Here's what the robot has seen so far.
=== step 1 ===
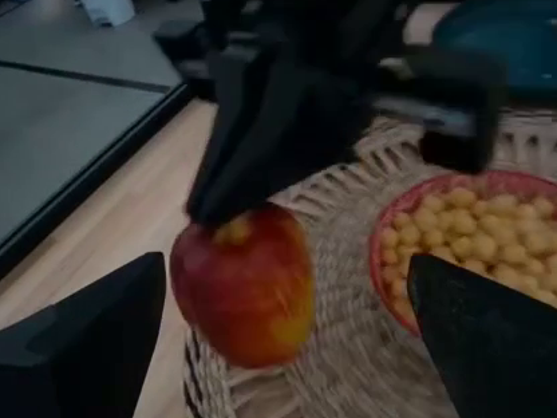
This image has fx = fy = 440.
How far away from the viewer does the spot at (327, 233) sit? ~13.0 inches
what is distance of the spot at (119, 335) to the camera ~3.1 inches
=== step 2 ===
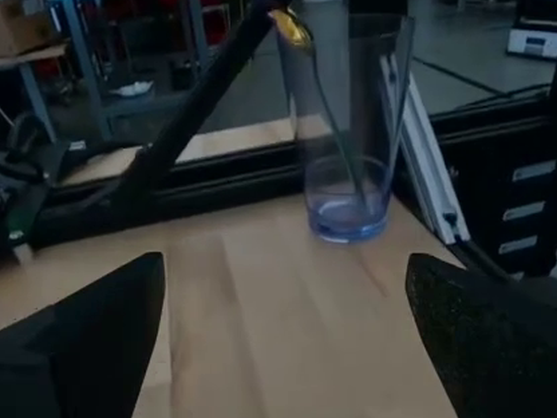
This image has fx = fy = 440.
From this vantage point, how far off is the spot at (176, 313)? ~11.0 inches
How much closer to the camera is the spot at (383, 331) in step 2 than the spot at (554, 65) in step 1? 6.4 inches
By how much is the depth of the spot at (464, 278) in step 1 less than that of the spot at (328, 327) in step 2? 6.6 inches
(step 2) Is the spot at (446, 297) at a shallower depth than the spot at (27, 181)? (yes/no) Yes
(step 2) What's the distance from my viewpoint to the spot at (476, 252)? ~12.1 inches
